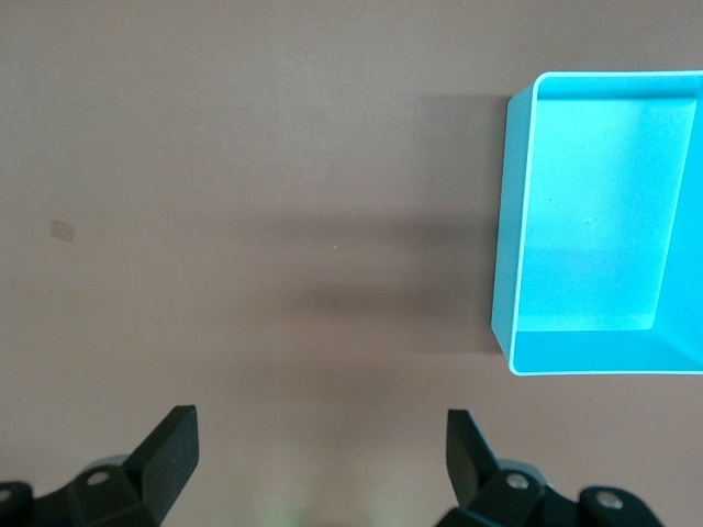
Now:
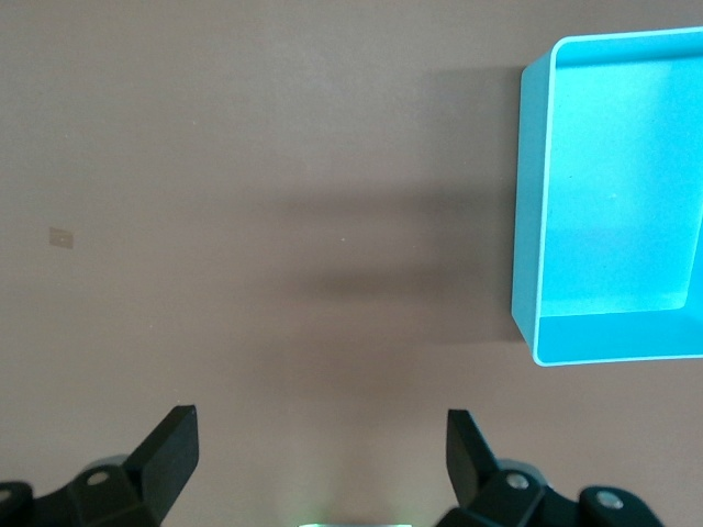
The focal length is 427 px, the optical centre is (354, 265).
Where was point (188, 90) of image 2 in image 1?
[196, 98]
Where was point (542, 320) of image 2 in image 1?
[518, 333]
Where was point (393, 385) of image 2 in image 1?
[375, 392]
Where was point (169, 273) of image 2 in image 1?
[165, 271]
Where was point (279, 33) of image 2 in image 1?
[286, 51]
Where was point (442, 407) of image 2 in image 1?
[421, 415]
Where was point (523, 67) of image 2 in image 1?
[509, 97]
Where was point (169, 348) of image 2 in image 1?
[159, 345]
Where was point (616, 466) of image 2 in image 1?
[586, 480]
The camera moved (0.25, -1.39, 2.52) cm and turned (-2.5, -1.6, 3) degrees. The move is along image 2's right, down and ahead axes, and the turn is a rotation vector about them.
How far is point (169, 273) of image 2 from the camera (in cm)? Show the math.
In image 1: (165, 271)
Lens distortion: small
Without the rotation = (165, 271) rotated by (2.5, 1.6, -3) degrees = (179, 262)
Parallax in y = 262 - 273 = -11 px
Pixels from centre = 262 - 265 = -3 px
Depth = (focal length * move down - pixels from centre * move ahead) / parallax = (427 * (-1.39) - (-3) * 2.52) / (-11) = (-593.53 - (-7.56)) / (-11) = -585.97 / (-11) = 53.3 cm
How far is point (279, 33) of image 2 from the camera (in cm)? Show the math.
In image 1: (286, 51)
Lens distortion: small
Without the rotation = (286, 51) rotated by (2.5, 1.6, -3) degrees = (285, 32)
Parallax in x = 285 - 279 = 6 px, too small to triangulate
Estimated depth: about 45.5 cm
